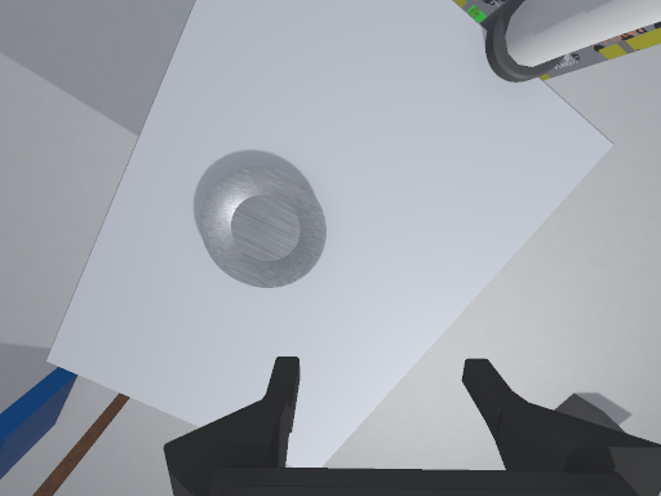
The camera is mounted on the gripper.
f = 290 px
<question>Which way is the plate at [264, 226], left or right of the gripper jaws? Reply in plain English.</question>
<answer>With respect to the fingers, the plate at [264, 226] is located on the left.</answer>
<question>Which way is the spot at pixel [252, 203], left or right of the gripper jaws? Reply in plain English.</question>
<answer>With respect to the fingers, the spot at pixel [252, 203] is located on the left.</answer>
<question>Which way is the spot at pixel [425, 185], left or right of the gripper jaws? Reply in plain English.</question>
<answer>With respect to the fingers, the spot at pixel [425, 185] is located on the right.</answer>
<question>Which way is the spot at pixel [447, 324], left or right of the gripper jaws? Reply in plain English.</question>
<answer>With respect to the fingers, the spot at pixel [447, 324] is located on the right.</answer>
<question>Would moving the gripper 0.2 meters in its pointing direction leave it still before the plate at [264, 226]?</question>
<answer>yes</answer>
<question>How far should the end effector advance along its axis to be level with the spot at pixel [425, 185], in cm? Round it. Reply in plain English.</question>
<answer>Along where the gripper points, the separation between its tips and the spot at pixel [425, 185] is 30 centimeters.</answer>
